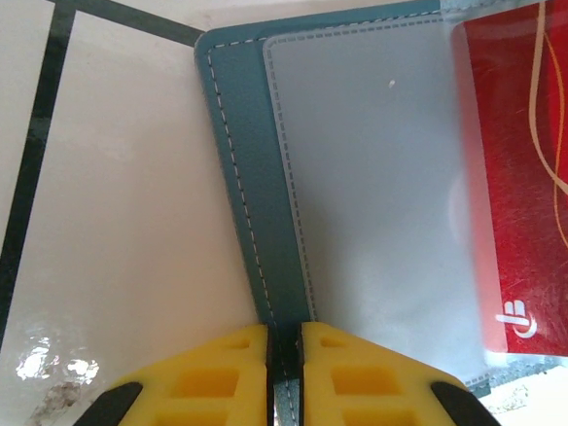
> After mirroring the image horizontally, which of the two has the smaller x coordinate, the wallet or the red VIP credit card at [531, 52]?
The red VIP credit card
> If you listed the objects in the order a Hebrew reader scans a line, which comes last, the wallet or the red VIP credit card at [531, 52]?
The wallet
